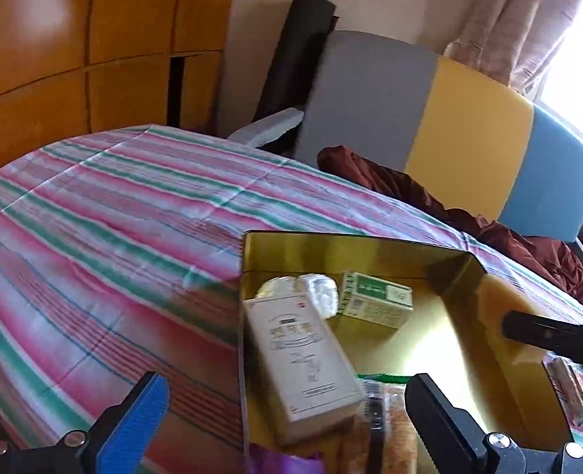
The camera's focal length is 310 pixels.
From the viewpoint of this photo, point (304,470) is 5.3 inches away.
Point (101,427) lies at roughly 2.4 inches from the camera.
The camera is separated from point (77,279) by 10.3 inches.
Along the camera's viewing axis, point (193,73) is 42.2 inches out.
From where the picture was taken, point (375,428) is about 6.5 inches away.
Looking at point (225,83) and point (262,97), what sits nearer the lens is point (262,97).
